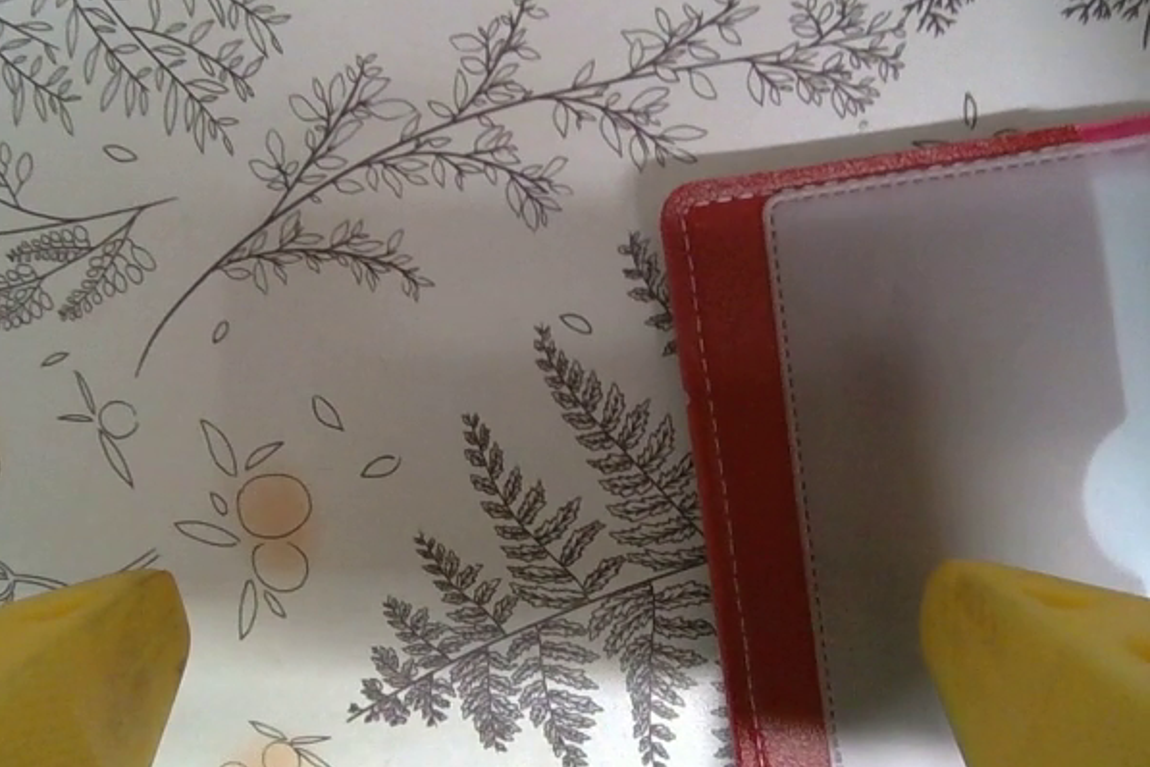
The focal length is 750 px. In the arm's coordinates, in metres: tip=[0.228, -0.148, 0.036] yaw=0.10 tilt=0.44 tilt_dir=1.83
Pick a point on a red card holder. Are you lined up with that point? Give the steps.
Red card holder: pixel (723, 274)
Spot straight below the gripper: (564, 540)
Offset right in the picture ≈ 0.023 m
Offset up in the picture ≈ 0.041 m
Picture right, in the arm's axes = (cos(yaw), sin(yaw)) = (cos(0.10), sin(0.10)) = (0.995, 0.100)
Picture up, in the arm's axes = (-sin(yaw), cos(yaw)) = (-0.100, 0.995)
Move = offset right × picture right + offset up × picture up = 0.023 × (0.995, 0.100) + 0.041 × (-0.100, 0.995) = (0.019, 0.043) m
Goal = tip + move = (0.228, -0.148) + (0.019, 0.043) = (0.247, -0.105) m
Length of the move = √(0.019² + 0.043²) = 0.047 m
Lined up (within 0.02 m)? 0.047 ≥ 0.02, so no
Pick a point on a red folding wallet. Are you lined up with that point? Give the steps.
Red folding wallet: pixel (981, 228)
Spot straight below the gripper: (564, 540)
Offset right in the picture ≈ 0.059 m
Offset up in the picture ≈ 0.046 m
Picture right, in the arm's axes = (cos(yaw), sin(yaw)) = (cos(0.10), sin(0.10)) = (0.995, 0.100)
Picture up, in the arm's axes = (-sin(yaw), cos(yaw)) = (-0.100, 0.995)
Move = offset right × picture right + offset up × picture up = 0.059 × (0.995, 0.100) + 0.046 × (-0.100, 0.995) = (0.054, 0.052) m
Goal = tip + move = (0.228, -0.148) + (0.054, 0.052) = (0.282, -0.096) m
Length of the move = √(0.054² + 0.052²) = 0.075 m
Lined up (within 0.02 m)? 0.075 ≥ 0.02, so no
